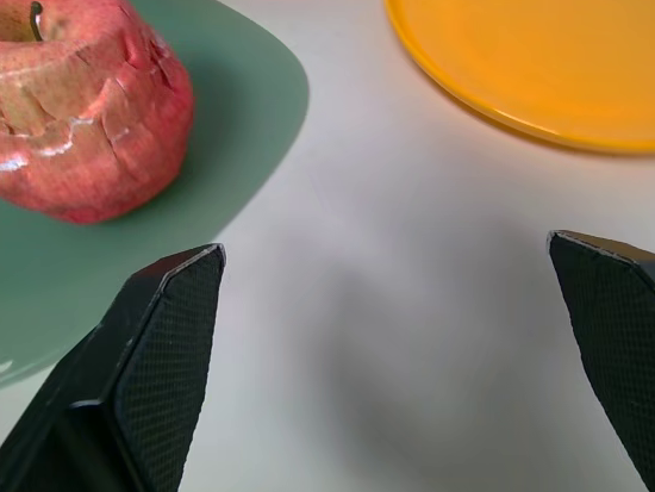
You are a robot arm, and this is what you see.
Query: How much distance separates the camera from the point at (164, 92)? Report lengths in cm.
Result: Approximately 14.6 cm.
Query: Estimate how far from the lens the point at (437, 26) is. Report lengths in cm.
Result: Approximately 22.2 cm.
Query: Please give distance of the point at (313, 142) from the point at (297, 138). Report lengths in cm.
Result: Approximately 0.7 cm.
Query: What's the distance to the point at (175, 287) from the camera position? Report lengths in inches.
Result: Approximately 2.9 in.
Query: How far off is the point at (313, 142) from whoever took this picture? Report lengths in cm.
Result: Approximately 19.9 cm.
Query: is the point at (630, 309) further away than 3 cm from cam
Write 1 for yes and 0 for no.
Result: 1
